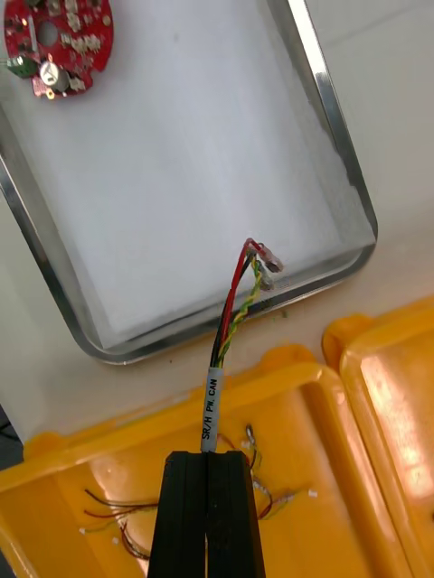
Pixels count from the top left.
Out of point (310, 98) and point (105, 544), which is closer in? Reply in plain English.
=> The closer one is point (310, 98).
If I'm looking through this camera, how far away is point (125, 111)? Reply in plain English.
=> Estimated at 284 millimeters.
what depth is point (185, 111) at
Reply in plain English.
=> About 284 millimeters from the camera.
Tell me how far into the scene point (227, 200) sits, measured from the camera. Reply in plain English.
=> I'd say 295 millimeters.
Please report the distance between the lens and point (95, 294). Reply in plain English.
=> 312 millimeters or so.
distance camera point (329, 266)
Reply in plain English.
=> Looks like 286 millimeters.
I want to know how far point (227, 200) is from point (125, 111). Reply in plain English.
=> It comes to 108 millimeters.
